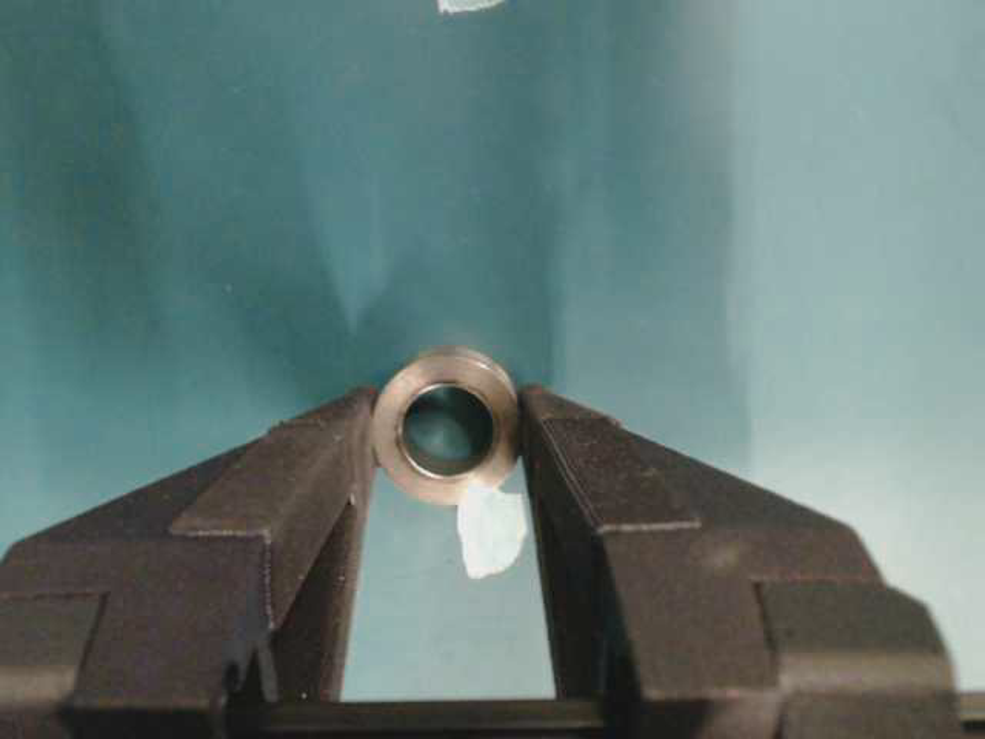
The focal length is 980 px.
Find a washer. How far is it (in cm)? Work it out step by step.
Pixel: (448, 424)
Endpoints: (445, 347), (445, 504)
Span in pixels = 504 − 347 = 157 px
True span ≈ 2.6 cm
Distance from the camera = focal length × true span ÷ span in pixels = 980 × 2.6 ÷ 157 = 16.2 cm
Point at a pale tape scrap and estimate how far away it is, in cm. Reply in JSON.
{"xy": [490, 531], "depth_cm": 16.0}
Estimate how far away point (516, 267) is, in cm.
14.8
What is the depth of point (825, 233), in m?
0.146
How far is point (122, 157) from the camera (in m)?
0.146
